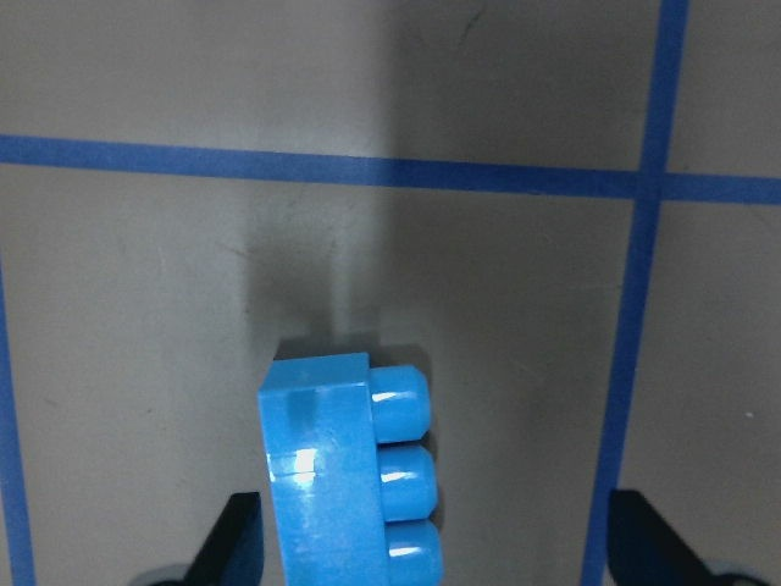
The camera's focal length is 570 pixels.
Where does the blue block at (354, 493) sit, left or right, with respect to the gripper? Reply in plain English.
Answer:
Horizontally, the blue block at (354, 493) is offset from the gripper to the left.
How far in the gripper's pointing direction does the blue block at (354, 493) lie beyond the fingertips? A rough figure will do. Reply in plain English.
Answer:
Moving straight along its axis, the tool tip reaches the level of the blue block at (354, 493) after 0.03 meters.
